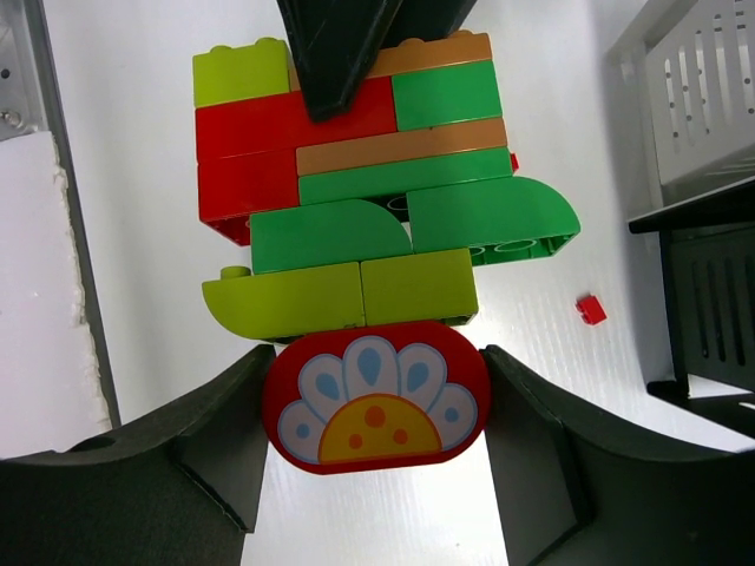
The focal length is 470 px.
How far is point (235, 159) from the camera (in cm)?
14.5
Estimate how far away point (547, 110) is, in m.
0.29
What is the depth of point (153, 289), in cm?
29.9
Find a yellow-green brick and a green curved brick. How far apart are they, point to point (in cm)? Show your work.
Yellow-green brick: at (253, 71), depth ≈ 15.0 cm
Green curved brick: at (347, 230), depth ≈ 13.6 cm
Gap in the image plane ≈ 6.3 cm
Depth gap = 15.0 - 13.6 = 1.4 cm
Straight-line distance = √(gap in the image plane² + depth gap²) = √(6.3² + 1.4²) = 6.5 cm
